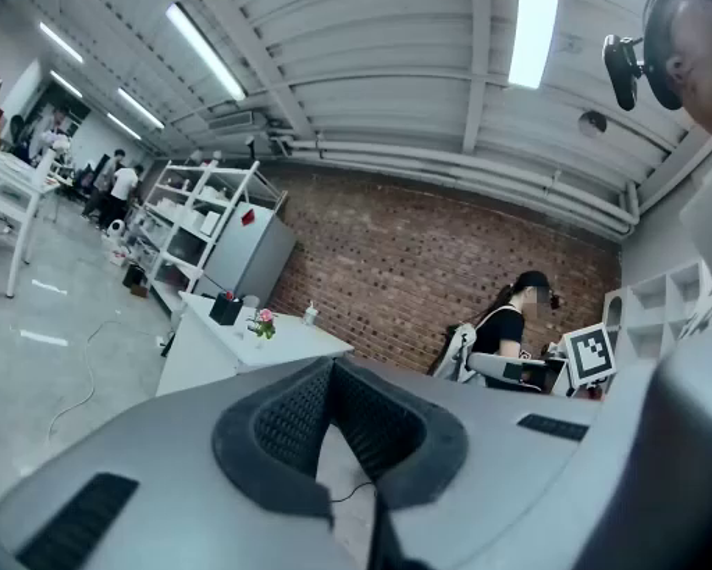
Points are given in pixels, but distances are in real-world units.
Please give distance of point (444, 170) from point (494, 207).
=> ~0.65 m.
what depth is point (444, 170) at
=> ~1.80 m.
Which of point (168, 166) or point (449, 164) is the shorter distance from the camera?
=> Point (449, 164).
Which one is closer to the lens, point (494, 207) or point (499, 121), in this image?
=> Point (499, 121).
What's the straight distance from point (168, 166) over to point (378, 64)?
=> ~4.11 m.
distance camera point (378, 64)
=> ~1.23 m.
In the actual world, point (356, 332) is how far from point (499, 121)?
=> ~2.35 m.
